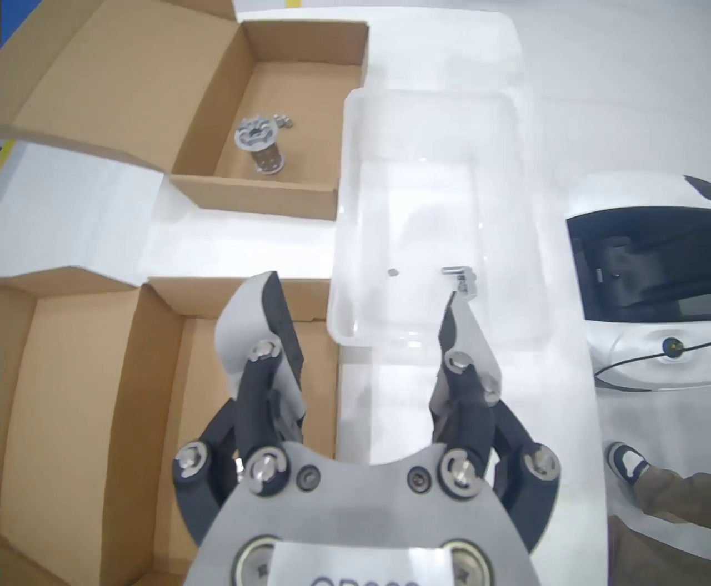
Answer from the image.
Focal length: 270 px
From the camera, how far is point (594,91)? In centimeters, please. Point (594,91) appears at a camera distance of 119.3 centimeters.
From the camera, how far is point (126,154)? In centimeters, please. Point (126,154) appears at a camera distance of 30.5 centimeters.
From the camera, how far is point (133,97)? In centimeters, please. Point (133,97) appears at a camera distance of 31.9 centimeters.
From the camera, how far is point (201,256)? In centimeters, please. Point (201,256) appears at a camera distance of 36.4 centimeters.
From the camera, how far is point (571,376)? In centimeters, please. Point (571,376) appears at a camera distance of 30.5 centimeters.
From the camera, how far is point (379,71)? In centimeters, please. Point (379,71) appears at a camera distance of 44.0 centimeters.
